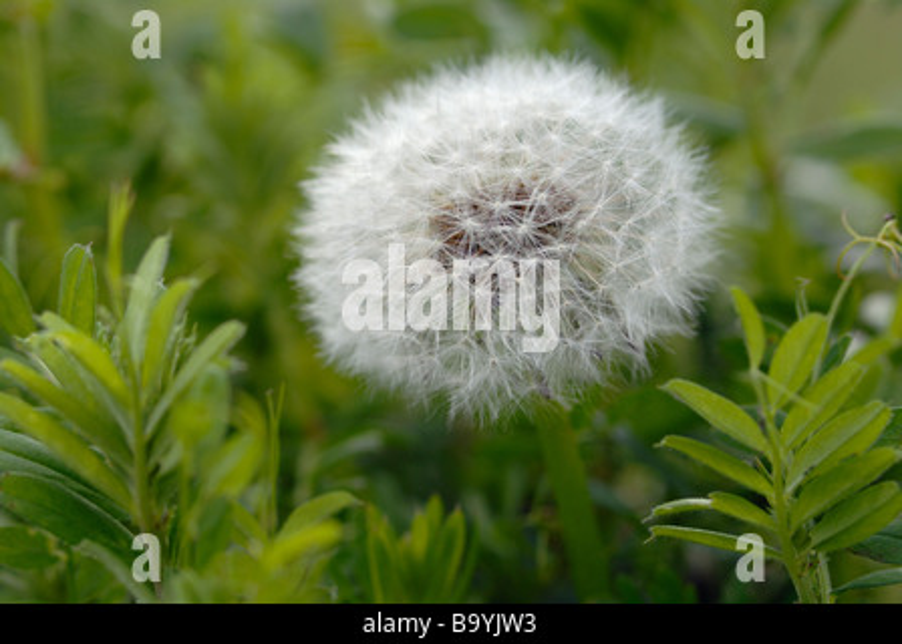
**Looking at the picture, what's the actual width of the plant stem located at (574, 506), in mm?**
4 millimeters

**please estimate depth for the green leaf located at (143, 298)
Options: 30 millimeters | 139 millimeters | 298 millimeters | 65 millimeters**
139 millimeters

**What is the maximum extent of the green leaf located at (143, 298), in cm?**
1.3 centimeters

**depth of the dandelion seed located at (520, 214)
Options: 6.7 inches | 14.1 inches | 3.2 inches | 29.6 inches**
6.7 inches

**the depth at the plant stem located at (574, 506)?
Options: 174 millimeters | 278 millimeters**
174 millimeters

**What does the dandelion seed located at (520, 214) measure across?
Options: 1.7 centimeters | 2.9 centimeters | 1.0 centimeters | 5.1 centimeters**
5.1 centimeters

